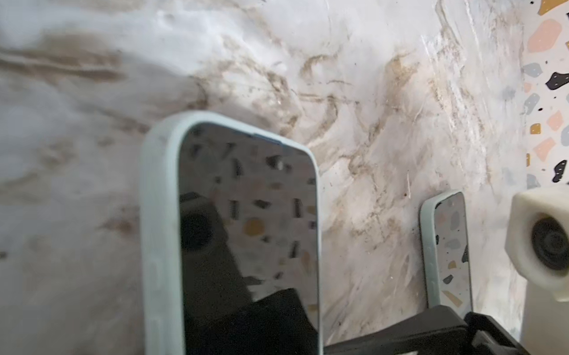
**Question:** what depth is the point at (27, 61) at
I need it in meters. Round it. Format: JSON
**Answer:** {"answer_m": 0.09}

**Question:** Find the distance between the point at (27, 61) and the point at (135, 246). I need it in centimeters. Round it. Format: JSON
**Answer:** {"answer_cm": 5}

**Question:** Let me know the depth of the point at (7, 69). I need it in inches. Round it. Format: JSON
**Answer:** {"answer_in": 3}

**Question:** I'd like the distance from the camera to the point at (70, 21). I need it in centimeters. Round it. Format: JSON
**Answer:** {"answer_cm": 10}

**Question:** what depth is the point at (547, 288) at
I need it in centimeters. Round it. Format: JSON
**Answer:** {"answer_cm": 9}

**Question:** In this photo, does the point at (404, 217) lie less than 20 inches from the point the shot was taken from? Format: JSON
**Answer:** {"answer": true}

